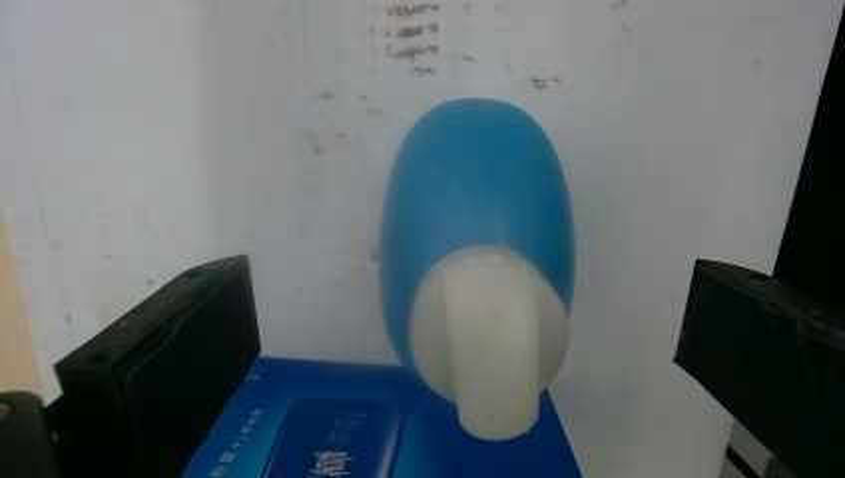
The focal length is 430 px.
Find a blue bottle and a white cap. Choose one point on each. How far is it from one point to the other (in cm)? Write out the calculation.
Blue bottle: pixel (479, 214), depth: about 10.0 cm
White cap: pixel (491, 337), depth: about 8.0 cm
Gap across the image: about 2.4 cm
Depth gap = 10.0 - 8.0 = 2.0 cm
Distance = sqrt(gap across the image^2 + depth gap^2) = sqrt(2.4^2 + 2.0^2) = 3.1 cm
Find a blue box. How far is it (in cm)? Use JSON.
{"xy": [385, 423], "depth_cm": 24.1}
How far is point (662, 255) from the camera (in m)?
0.276
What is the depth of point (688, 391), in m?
0.301
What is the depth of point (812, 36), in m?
0.241
